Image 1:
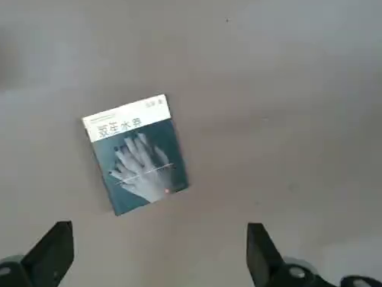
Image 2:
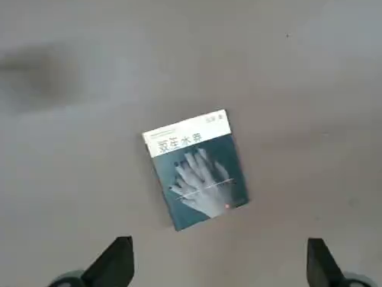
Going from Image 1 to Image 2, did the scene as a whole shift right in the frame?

yes

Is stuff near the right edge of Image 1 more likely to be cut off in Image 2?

yes

